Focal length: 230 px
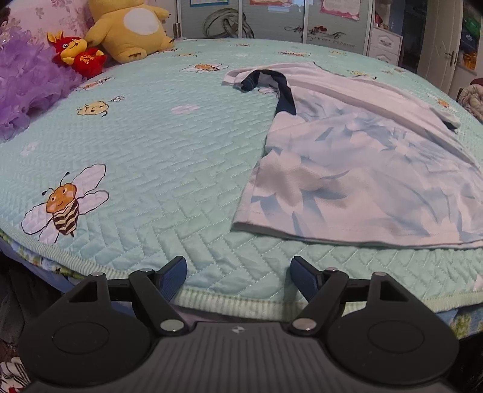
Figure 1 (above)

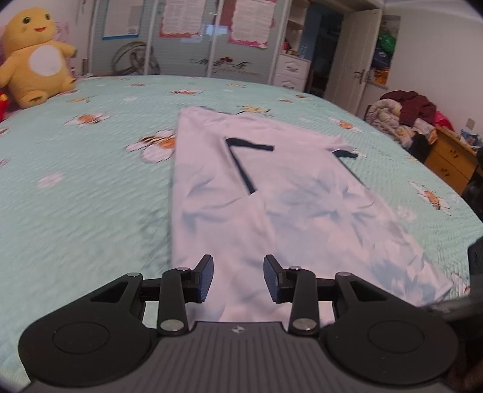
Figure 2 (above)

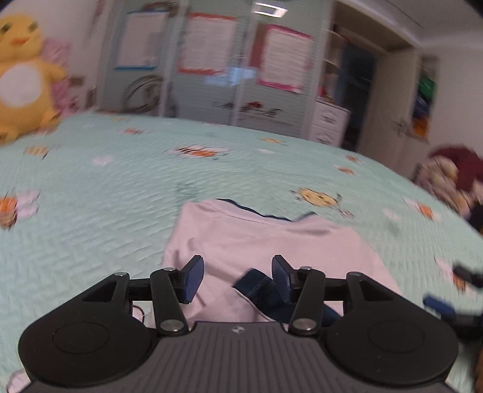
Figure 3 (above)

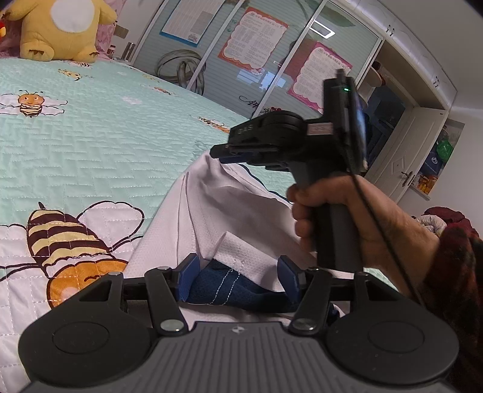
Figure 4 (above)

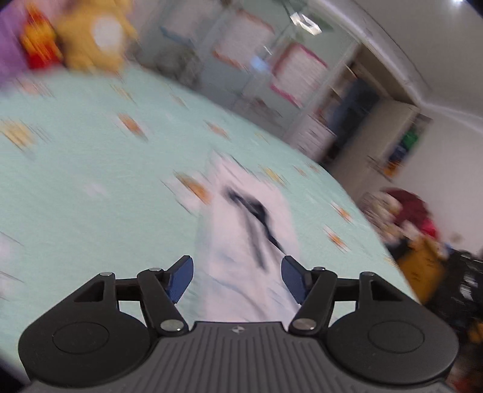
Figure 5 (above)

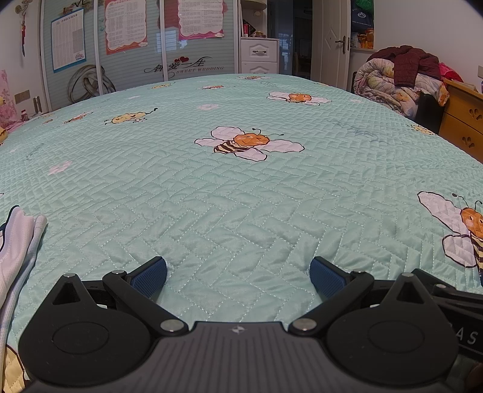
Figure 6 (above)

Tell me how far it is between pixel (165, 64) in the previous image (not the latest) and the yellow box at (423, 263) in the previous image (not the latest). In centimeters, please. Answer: The distance is about 302.2 cm.
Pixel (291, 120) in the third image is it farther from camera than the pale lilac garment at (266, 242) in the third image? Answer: Yes.
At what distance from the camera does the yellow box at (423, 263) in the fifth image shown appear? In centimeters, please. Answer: About 121.6 cm.
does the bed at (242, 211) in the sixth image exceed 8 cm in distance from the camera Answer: Yes.
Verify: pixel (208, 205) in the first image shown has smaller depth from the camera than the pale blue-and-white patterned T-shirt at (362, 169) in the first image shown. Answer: Yes.
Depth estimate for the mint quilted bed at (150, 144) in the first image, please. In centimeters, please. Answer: Its depth is about 27.0 cm.
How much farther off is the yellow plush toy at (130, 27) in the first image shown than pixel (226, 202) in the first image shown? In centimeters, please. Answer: Depth difference is 54.1 cm.
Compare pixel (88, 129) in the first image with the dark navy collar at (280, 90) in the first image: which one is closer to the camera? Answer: Should be pixel (88, 129) in the first image.
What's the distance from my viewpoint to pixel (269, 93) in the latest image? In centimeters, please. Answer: I'd estimate 61.5 cm.
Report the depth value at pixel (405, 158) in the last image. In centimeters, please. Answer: 27.2 cm, roughly.
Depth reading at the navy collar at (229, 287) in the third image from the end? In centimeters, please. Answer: Somewhere near 13.2 cm.
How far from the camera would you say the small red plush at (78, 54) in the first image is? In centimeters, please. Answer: Looks like 59.3 cm.
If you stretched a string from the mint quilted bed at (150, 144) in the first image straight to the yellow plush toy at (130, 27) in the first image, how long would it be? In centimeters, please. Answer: roughly 100.2 cm
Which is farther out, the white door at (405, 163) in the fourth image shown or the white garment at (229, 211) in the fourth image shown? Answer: I'd go with the white door.
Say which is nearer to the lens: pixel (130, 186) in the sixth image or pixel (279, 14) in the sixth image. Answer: Pixel (130, 186) in the sixth image is closer.
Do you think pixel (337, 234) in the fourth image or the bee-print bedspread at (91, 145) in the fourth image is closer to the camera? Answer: It looks like pixel (337, 234) in the fourth image is nearer.
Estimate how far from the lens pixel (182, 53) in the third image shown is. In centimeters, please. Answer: The camera is 161.4 cm from pixel (182, 53) in the third image shown.
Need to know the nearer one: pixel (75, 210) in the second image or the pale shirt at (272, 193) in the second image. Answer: I'd say pixel (75, 210) in the second image.
